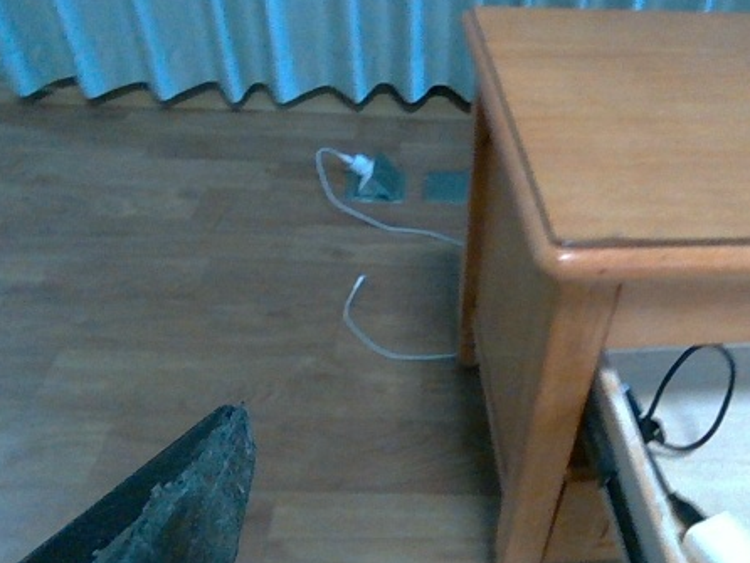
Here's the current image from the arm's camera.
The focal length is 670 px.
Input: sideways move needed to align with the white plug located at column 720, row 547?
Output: Something like 16.1 centimeters to the right.
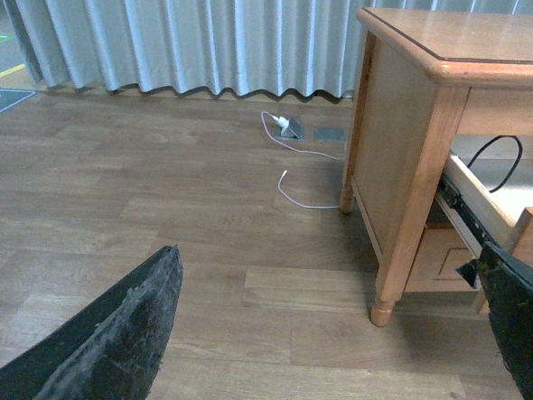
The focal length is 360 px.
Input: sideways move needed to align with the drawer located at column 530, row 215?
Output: Something like 20.8 centimeters to the right.
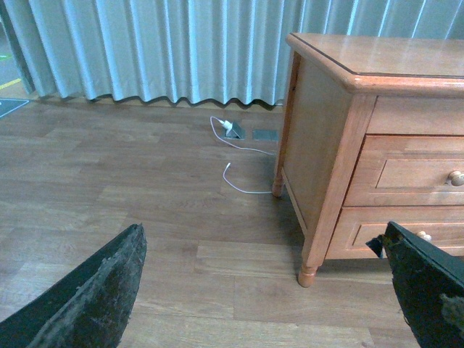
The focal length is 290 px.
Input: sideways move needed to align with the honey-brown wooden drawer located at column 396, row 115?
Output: Something like 23.8 centimeters to the right.
